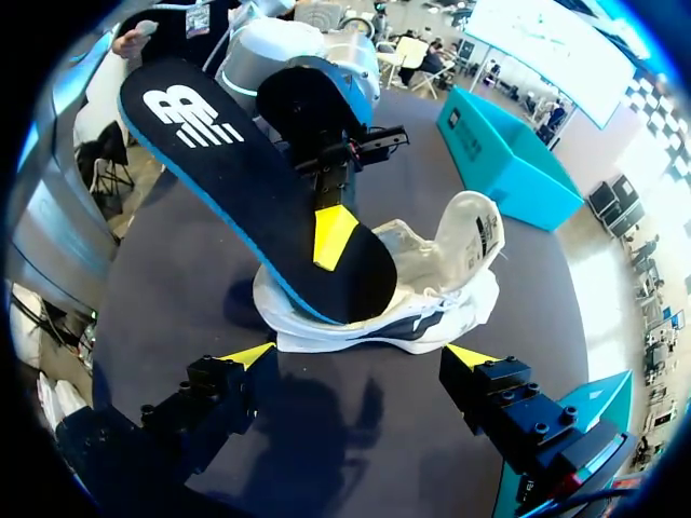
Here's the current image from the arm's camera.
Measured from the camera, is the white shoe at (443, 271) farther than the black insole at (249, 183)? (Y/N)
Y

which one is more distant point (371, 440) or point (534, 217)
point (534, 217)

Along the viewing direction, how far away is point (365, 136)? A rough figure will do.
159 millimetres

